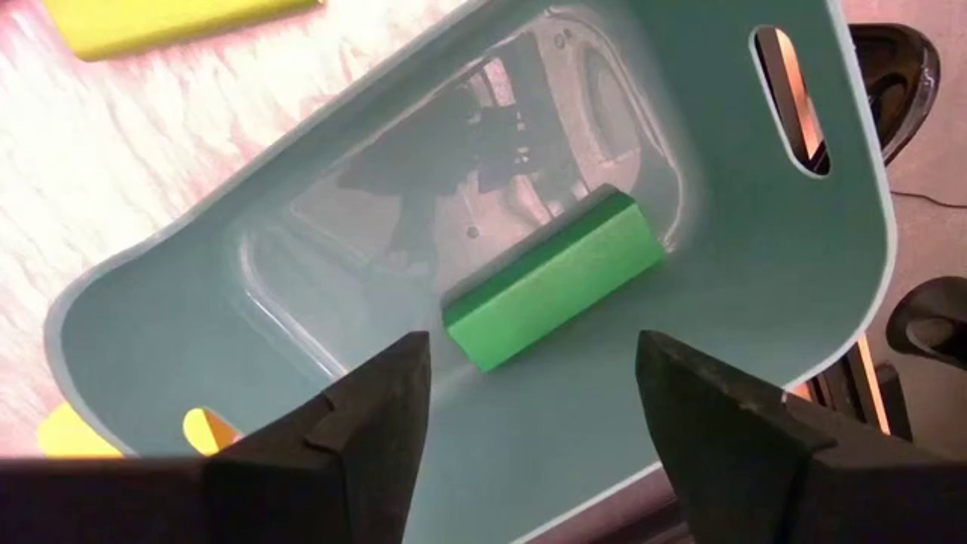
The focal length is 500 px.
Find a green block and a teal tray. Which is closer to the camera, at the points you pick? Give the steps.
Green block: pixel (552, 295), depth: about 20.2 cm
Teal tray: pixel (801, 304), depth: about 15.4 cm
Depths: 15.4 < 20.2
Answer: teal tray
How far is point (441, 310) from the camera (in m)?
0.216
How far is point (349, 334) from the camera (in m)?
0.215
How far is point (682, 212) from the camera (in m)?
0.209
